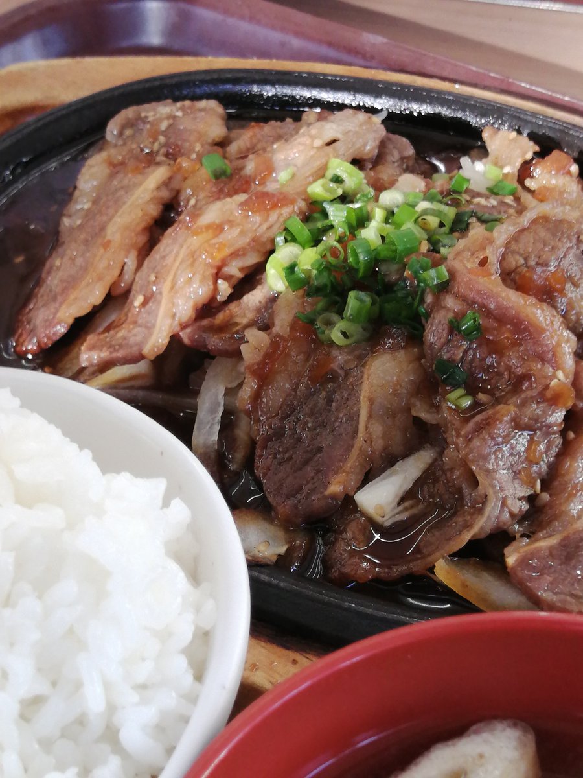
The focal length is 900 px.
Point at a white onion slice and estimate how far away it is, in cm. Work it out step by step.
Location: (392, 487)
Opposite edges: (366, 516), (431, 447)
Apparent span = √((431 - 366)² + (516 - 447)²) = 95 px
Physical span ≈ 2.7 cm
Distance from the camera = focal length · physical span / apparent span = 900 · 2.7 / 95 = 25.6 cm
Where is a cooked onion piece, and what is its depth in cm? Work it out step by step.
Location: (214, 406)
Opposite edges: (203, 463), (226, 356)
Apparent span = √((226 - 203)² + (463 - 356)²) = 109 px
Physical span ≈ 3.5 cm
Distance from the camera = focal length · physical span / apparent span = 900 · 3.5 / 109 = 28.9 cm
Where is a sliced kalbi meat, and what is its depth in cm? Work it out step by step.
Location: (501, 384)
Opposite edges: (478, 233), (517, 517)
Apparent span = √((517 - 478)² + (517 - 233)²) = 287 px
Physical span ≈ 7.6 cm
Distance from the camera = focal length · physical span / apparent span = 900 · 7.6 / 287 = 23.8 cm
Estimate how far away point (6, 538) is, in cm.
19.0
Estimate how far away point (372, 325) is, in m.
0.26
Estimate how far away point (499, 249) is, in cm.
24.9
